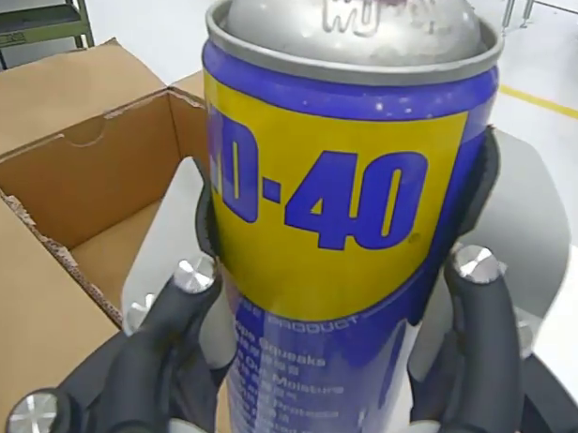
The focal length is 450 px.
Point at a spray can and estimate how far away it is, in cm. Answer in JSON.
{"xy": [351, 85], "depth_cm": 7.6}
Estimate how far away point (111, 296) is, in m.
0.49
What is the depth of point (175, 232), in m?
0.10
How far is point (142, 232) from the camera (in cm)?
57.3
